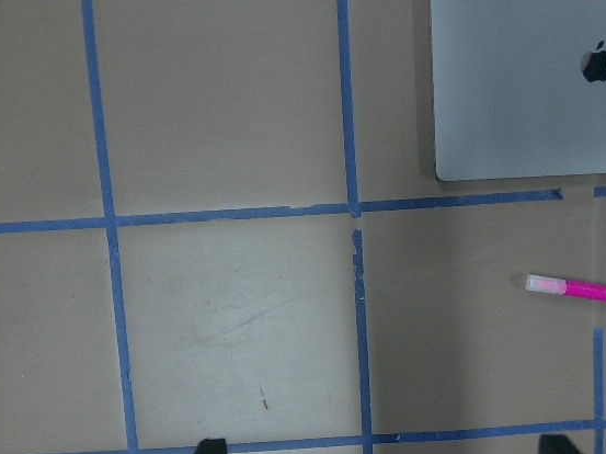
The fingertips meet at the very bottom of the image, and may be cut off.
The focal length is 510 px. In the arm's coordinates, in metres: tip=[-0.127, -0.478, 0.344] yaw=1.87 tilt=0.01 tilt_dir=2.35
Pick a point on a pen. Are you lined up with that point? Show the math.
Pen: at (592, 290)
Where the gripper would land: (349, 288)
Error right in the picture ≈ 0.238 m
Error up in the picture ≈ -0.004 m
Picture right, in the arm's axes = (cos(yaw), sin(yaw)) = (cos(1.87), sin(1.87)) = (-0.295, 0.956)
Picture up, in the arm's axes = (-sin(yaw), cos(yaw)) = (-0.956, -0.295)
Move = error right · picture right + error up · picture up = 0.238 · (-0.295, 0.956) + (-0.004) · (-0.956, -0.295) = (-0.066, 0.229) m
New position = tip + move = (-0.127, -0.478) + (-0.066, 0.229) = (-0.193, -0.249) m
Length of the move = √((-0.066)² + 0.229²) = 0.238 m
Lined up (within 0.02 m)? 0.238 ≥ 0.02, so no
